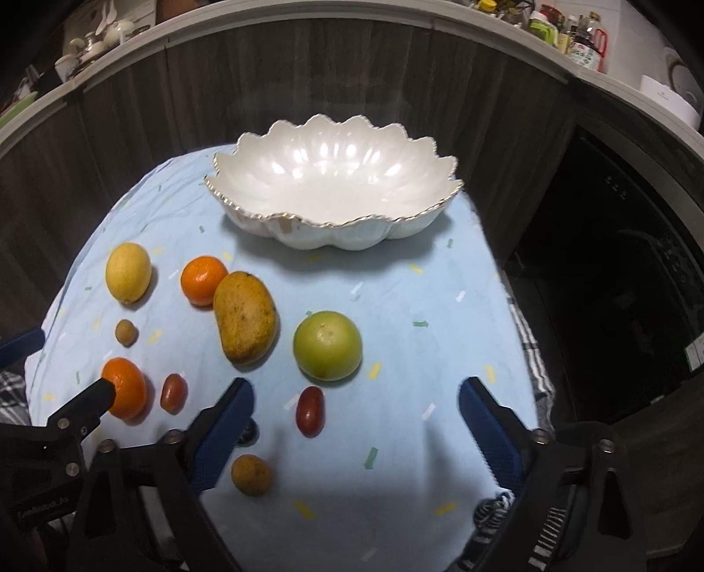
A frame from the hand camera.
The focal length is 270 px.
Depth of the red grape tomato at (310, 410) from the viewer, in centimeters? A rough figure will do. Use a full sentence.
The z-distance from the camera to the red grape tomato at (310, 410) is 16 centimeters.

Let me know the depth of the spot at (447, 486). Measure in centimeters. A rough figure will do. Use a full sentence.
In camera coordinates, the spot at (447, 486) has a depth of 14 centimeters.

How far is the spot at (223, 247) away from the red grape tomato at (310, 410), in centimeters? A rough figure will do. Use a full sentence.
In the real scene, the spot at (223, 247) and the red grape tomato at (310, 410) are separated by 20 centimeters, point to point.

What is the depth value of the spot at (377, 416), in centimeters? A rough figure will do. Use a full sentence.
Measured from the camera, the spot at (377, 416) is 17 centimeters away.

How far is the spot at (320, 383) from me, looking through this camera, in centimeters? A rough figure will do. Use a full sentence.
The camera is separated from the spot at (320, 383) by 18 centimeters.

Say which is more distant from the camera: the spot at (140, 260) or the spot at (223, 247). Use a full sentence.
For the spot at (140, 260) versus the spot at (223, 247), the deeper object is the spot at (223, 247).

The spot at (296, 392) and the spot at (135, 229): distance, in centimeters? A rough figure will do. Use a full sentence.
The distance from the spot at (296, 392) to the spot at (135, 229) is 32 centimeters.

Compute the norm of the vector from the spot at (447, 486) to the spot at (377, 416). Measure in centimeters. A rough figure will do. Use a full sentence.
Measured point to point, the spot at (447, 486) and the spot at (377, 416) are 7 centimeters apart.

